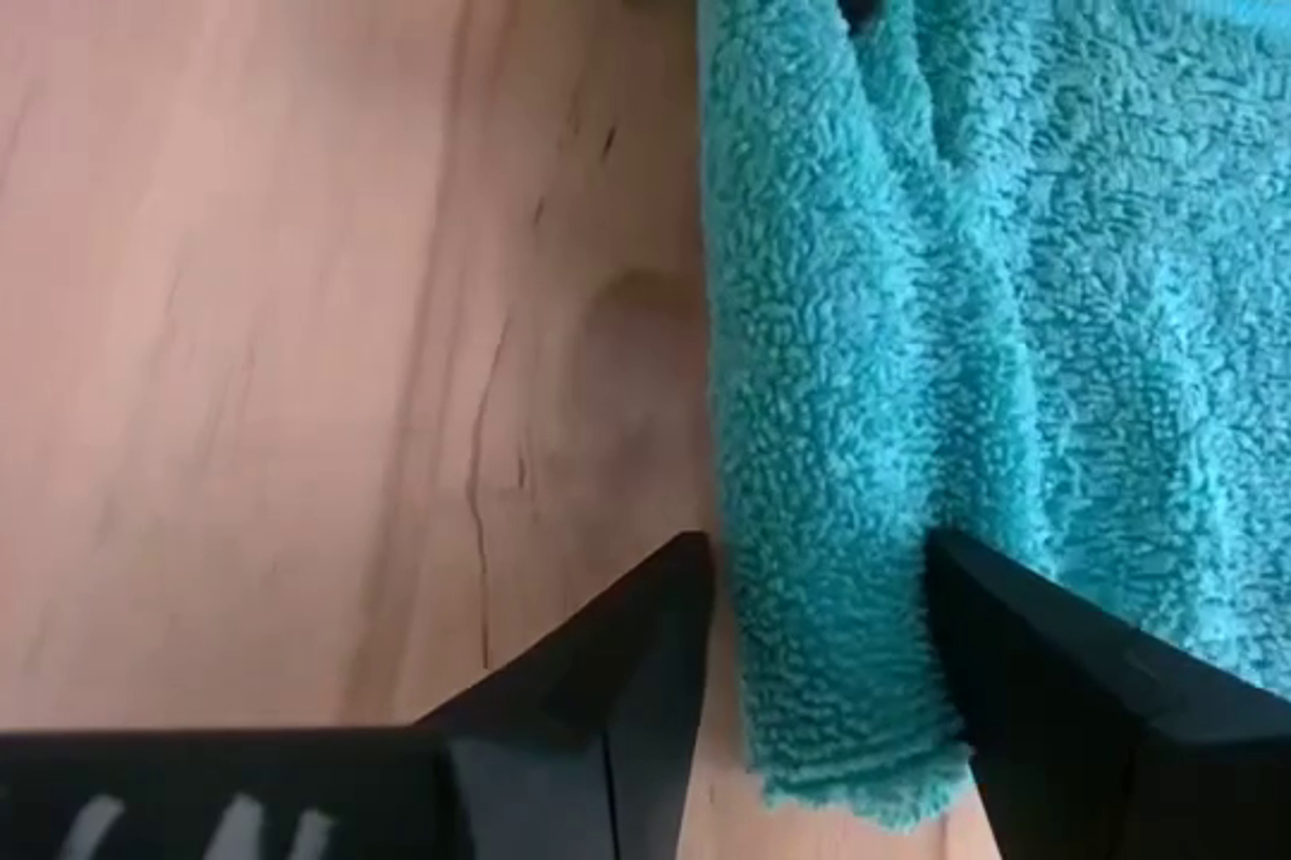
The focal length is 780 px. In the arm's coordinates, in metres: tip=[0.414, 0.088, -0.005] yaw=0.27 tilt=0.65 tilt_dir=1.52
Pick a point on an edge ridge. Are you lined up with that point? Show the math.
Edge ridge: at (823, 574)
Spot straight below the gripper: (817, 565)
Error right in the image ~ -0.003 m
Error up in the image ~ -0.002 m
Image right, in the arm's axes = (cos(yaw), sin(yaw)) = (cos(0.27), sin(0.27)) = (0.964, 0.267)
Image up, in the arm's axes = (-sin(yaw), cos(yaw)) = (-0.267, 0.964)
Move = error right * image right + error up * image up = -0.003 * (0.964, 0.267) + (-0.002) * (-0.267, 0.964) = (-0.002, -0.003) m
New position = tip + move = (0.414, 0.088) + (-0.002, -0.003) = (0.412, 0.085) m
Distance to move = sqrt((-0.002)**2 + (-0.003)**2) = 0.004 m
Lined up (within 0.02 m)? 0.004 < 0.02, so yes
